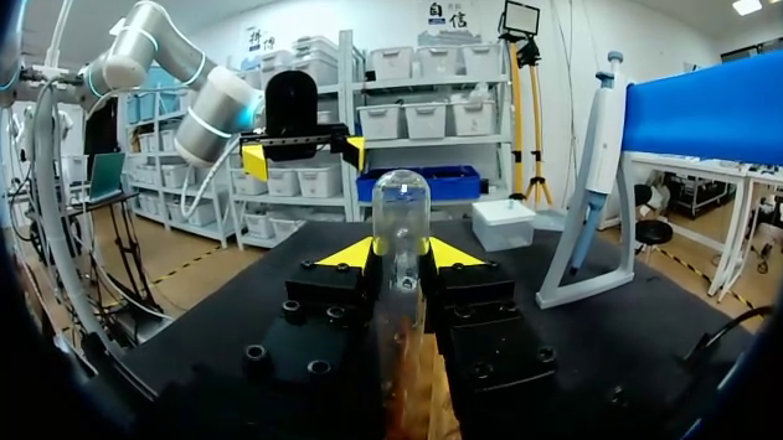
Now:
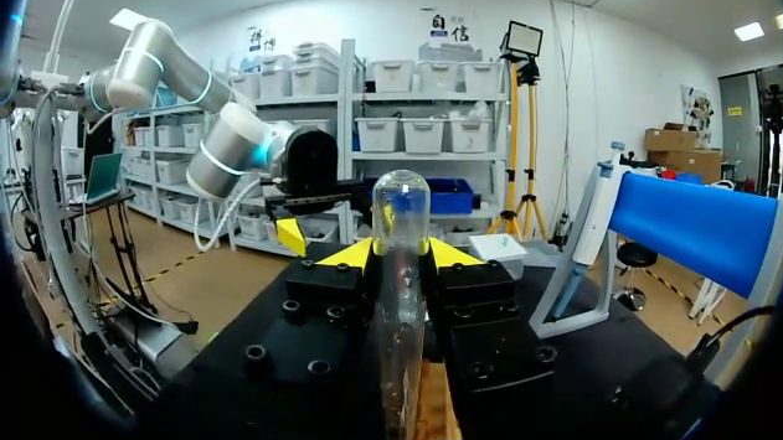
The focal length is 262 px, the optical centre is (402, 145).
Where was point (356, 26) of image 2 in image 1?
[354, 20]
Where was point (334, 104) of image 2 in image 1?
[335, 95]
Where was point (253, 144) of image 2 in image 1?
[240, 104]
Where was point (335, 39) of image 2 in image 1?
[333, 32]
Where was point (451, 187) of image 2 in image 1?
[457, 173]
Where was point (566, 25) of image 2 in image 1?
[563, 5]
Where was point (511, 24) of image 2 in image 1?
[507, 3]
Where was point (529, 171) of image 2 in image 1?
[536, 153]
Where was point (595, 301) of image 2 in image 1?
[616, 261]
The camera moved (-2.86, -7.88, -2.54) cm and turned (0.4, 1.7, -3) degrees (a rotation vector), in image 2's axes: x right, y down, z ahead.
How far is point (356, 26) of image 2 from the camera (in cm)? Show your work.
Match in image 1: (354, 20)
Lens distortion: too large to triangulate
Estimated depth ≈ 236.5 cm
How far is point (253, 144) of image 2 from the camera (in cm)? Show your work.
Match in image 1: (240, 104)
Lens distortion: too large to triangulate
Estimated depth ≈ 39.2 cm
